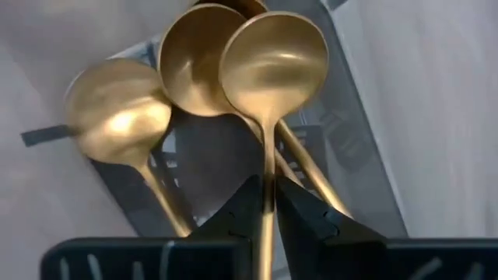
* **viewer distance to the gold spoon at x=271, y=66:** 9.9cm
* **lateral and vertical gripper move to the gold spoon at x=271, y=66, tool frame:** 0.1cm left, 4.9cm up
